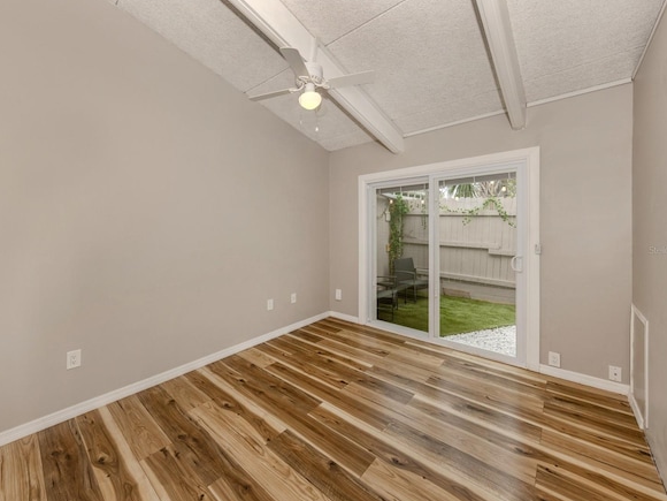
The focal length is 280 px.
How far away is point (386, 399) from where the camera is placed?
7.42 feet

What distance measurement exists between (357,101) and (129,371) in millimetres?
3193

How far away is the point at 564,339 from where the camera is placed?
2543mm

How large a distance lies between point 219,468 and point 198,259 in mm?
1766

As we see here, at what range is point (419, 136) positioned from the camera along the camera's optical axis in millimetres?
3363

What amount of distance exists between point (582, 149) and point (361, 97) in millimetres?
1980

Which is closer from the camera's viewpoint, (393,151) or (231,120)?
(231,120)

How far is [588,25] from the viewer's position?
6.18 feet

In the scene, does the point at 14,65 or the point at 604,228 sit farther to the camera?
the point at 604,228

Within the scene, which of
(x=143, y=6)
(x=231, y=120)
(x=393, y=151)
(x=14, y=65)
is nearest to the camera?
(x=14, y=65)

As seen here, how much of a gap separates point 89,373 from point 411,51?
3.57 meters

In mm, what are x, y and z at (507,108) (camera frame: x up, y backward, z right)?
(1232, -2481, 1504)

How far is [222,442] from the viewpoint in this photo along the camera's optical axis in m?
1.77

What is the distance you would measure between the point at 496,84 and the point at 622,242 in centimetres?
165

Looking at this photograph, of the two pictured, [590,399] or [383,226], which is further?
[383,226]

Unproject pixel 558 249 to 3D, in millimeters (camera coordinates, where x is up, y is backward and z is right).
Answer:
(13, -2539, 1973)

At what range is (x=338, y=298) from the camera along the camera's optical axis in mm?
4265

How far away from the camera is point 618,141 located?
2.28m

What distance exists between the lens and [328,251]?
4.32 m

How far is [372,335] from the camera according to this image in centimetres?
357

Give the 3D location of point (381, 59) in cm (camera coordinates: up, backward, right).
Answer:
(165, -242, 40)

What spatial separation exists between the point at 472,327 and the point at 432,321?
0.41m

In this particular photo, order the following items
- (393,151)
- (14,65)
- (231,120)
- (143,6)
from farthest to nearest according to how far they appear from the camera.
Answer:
1. (393,151)
2. (231,120)
3. (143,6)
4. (14,65)
